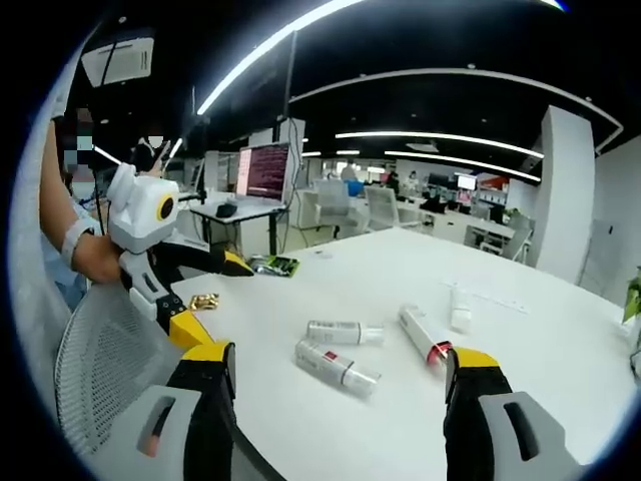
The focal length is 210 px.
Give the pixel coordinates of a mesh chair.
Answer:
(99, 360)

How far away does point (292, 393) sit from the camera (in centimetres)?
21.5

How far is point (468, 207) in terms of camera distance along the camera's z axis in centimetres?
418.5

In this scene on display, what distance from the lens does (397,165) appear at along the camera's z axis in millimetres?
5356

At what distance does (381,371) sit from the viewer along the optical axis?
26.0cm

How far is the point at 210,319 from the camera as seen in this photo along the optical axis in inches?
12.69

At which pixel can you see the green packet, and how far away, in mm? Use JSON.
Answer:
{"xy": [273, 265], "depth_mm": 570}

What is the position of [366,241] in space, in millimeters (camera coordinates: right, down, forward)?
(136, -42, 890)

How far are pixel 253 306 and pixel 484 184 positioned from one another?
6.22 m

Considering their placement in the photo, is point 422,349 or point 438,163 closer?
point 422,349

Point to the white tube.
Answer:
(459, 308)

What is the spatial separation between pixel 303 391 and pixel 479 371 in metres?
0.22

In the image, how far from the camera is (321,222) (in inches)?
106.43

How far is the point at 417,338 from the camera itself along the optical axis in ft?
0.99

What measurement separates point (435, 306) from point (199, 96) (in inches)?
160.23

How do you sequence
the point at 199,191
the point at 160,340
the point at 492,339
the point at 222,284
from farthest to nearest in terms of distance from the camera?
the point at 199,191 → the point at 222,284 → the point at 492,339 → the point at 160,340

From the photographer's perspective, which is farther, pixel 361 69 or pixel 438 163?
pixel 438 163

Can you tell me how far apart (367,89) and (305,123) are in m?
2.39

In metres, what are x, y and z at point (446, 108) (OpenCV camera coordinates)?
(1.974, -2.504, 2.723)

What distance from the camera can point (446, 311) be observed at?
0.41 metres
